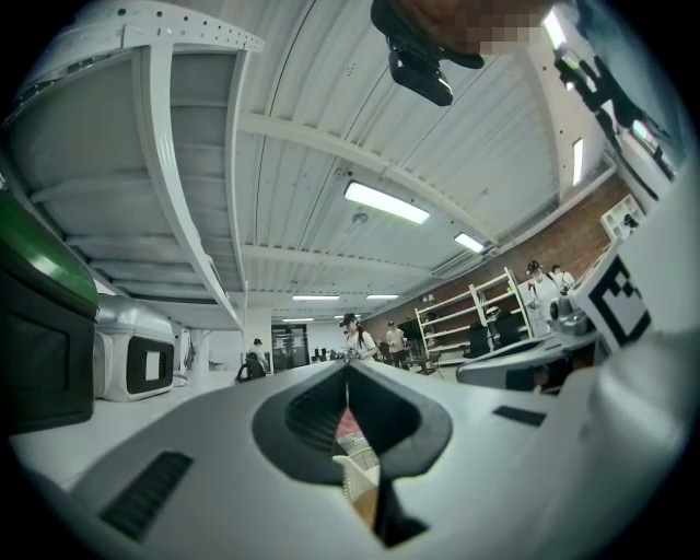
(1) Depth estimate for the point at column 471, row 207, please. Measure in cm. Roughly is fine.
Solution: around 230 cm
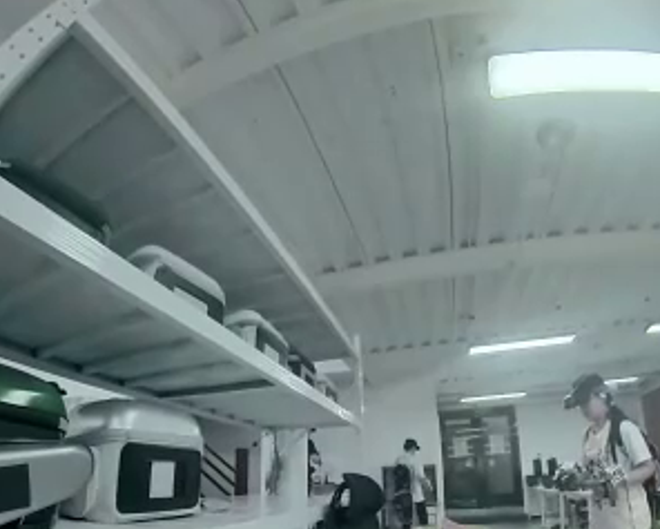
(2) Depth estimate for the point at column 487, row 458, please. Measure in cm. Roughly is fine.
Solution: around 429 cm
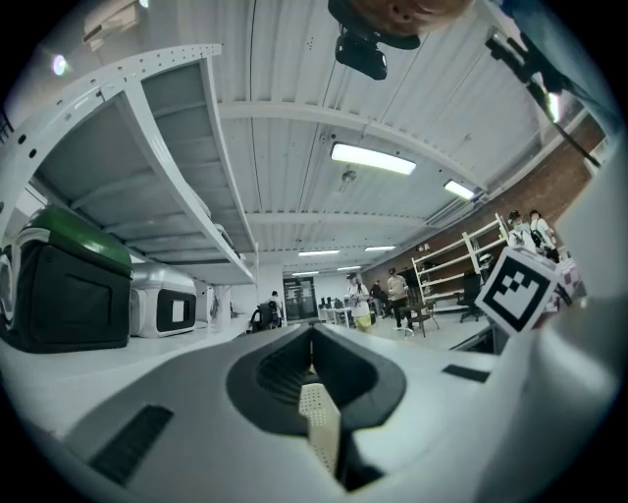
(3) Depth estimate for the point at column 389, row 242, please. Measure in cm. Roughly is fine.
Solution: around 489 cm
